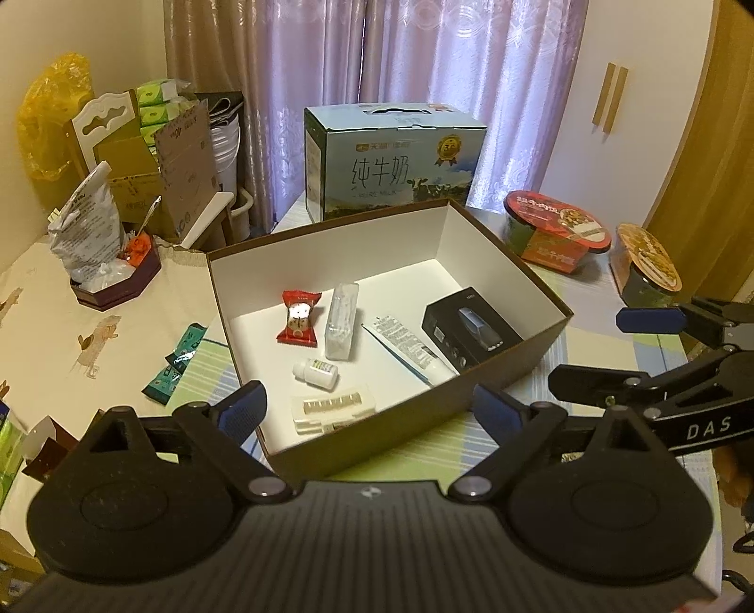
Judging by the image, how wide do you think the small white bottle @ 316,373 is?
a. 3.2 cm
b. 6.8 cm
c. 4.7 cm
a
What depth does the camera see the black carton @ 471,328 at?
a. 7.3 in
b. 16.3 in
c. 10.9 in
b
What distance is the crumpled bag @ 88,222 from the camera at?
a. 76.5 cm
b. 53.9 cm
a
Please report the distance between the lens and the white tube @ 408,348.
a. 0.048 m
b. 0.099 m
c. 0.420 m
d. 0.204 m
c
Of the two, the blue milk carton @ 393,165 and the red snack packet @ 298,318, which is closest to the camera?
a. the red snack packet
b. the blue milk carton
a
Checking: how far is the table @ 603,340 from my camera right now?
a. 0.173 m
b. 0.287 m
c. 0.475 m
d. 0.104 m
c
